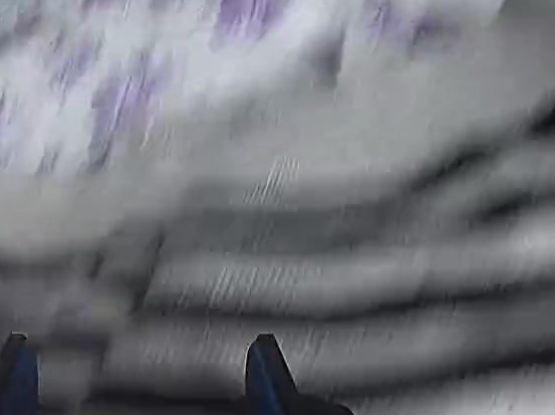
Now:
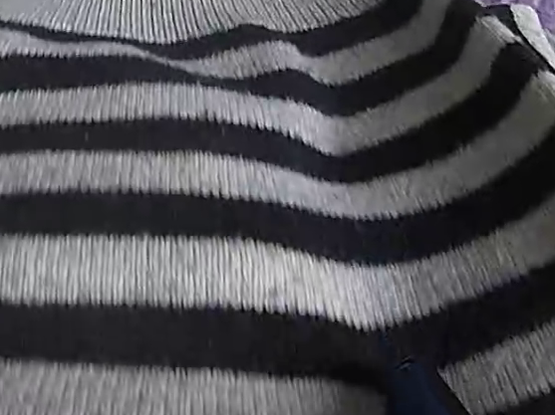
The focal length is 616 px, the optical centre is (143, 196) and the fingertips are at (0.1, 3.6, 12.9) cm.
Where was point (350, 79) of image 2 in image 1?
out of view
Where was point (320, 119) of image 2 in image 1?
[550, 243]
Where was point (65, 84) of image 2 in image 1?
[304, 258]
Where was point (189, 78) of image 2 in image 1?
[415, 236]
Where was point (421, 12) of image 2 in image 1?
out of view
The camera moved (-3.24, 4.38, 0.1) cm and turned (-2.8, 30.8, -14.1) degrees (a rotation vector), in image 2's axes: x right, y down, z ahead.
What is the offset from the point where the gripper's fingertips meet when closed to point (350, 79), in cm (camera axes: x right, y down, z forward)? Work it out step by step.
Same point in image 1: out of view, so can't triangulate
Depth by eye ≈ 17.9 cm
Right of the camera ≈ 6.4 cm
Down from the camera ≈ -3.6 cm
Offset = (right, down, depth) - fingertips = (6.4, -3.6, 17.9) - (0.1, 3.6, 12.9) = (6.3, -7.2, 5.0) cm
If I closed now, would that point be between the fingertips? no
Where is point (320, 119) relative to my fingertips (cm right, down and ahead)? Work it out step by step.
Same point in image 1: (550, 243)
Lens distortion: too large to triangulate
Depth by eye ≈ 16.5 cm
Right of the camera ≈ 4.9 cm
Down from the camera ≈ -2.1 cm
Offset = (right, down, depth) - fingertips = (4.9, -2.1, 16.5) - (0.1, 3.6, 12.9) = (4.8, -5.7, 3.6) cm
If I closed now, would that point be between the fingertips? no
